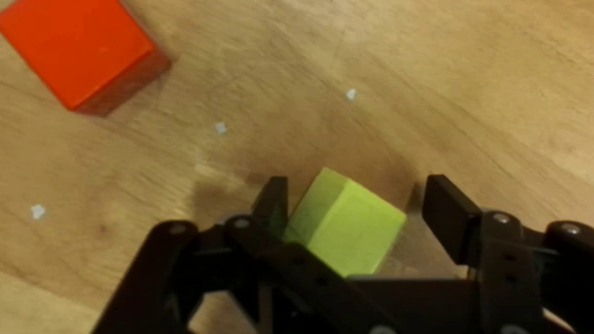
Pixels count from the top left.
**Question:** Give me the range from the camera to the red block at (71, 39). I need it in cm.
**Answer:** I'd say 13.2 cm.

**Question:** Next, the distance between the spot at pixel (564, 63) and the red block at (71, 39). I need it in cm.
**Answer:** Estimated: 22.0 cm.

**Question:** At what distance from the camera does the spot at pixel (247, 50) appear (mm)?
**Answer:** The spot at pixel (247, 50) sits about 166 mm away.

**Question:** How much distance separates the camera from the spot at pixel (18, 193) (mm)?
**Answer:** Approximately 157 mm.

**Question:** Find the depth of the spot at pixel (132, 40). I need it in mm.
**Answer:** I'd estimate 135 mm.

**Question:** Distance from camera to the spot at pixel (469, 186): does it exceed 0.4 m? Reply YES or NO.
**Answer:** NO

